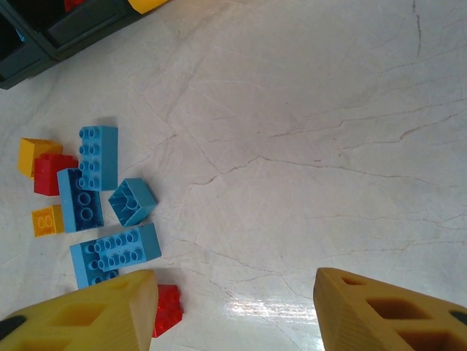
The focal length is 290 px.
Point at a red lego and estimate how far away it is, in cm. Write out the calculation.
Location: (168, 308)
Endpoints: (167, 330), (172, 285)
Size in pixels = √((172 − 167)² + (330 − 285)²) = 45 px
Real size ≈ 3.6 cm
Distance = focal length × real size ÷ size in pixels = 290 × 3.6 ÷ 45 = 23.2 cm
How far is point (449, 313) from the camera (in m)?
0.062
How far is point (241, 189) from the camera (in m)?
0.219
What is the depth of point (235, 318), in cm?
22.5
